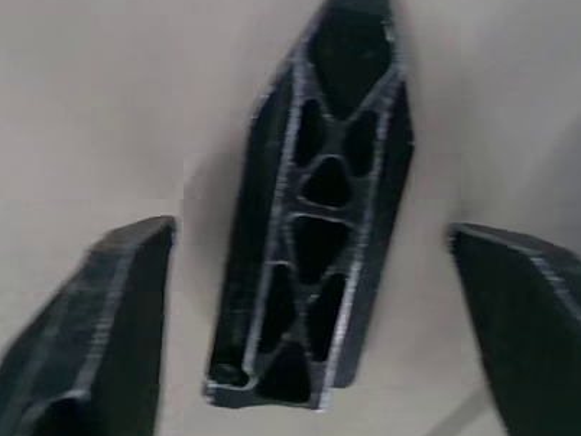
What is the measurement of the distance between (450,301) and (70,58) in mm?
80

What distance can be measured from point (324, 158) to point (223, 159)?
2.4 cm

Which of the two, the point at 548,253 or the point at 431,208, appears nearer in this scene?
the point at 548,253

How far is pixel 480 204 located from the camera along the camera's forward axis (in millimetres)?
97

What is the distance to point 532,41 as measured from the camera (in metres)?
0.09

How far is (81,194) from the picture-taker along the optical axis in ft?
0.34

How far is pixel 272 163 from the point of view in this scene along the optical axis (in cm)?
8.3

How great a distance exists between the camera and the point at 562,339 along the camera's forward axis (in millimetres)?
70

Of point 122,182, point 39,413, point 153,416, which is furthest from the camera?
point 122,182

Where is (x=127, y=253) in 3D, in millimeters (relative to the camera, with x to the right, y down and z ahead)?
(-22, 5, 77)

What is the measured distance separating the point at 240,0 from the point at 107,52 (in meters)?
0.03

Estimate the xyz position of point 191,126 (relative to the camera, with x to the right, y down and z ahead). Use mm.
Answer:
(-17, -16, 98)

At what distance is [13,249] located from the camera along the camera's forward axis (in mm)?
111

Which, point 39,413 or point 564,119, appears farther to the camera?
point 564,119

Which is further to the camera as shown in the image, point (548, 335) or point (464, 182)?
point (464, 182)

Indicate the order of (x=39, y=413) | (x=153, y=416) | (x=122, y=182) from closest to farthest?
(x=39, y=413) < (x=153, y=416) < (x=122, y=182)

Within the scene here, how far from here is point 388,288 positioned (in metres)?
0.10

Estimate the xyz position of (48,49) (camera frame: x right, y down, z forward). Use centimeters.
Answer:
(-4.3, -3.0, 9.5)

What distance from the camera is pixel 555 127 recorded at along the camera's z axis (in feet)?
0.30

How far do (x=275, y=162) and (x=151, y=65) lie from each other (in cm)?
3.1

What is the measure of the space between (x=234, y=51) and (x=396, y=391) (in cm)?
6.8

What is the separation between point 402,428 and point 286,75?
70 millimetres

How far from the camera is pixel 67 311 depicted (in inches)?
2.64
